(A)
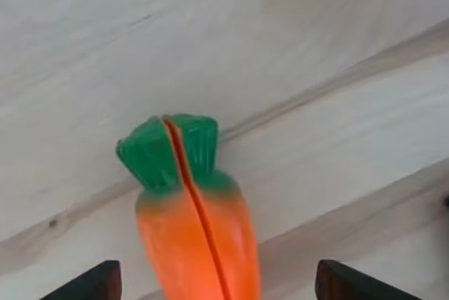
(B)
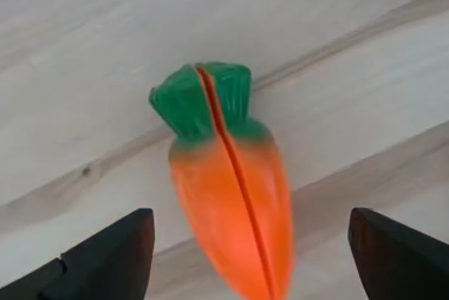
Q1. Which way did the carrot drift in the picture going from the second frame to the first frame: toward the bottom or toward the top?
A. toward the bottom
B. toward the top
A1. A.

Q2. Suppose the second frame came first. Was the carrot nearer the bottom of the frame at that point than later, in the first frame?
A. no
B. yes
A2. A.

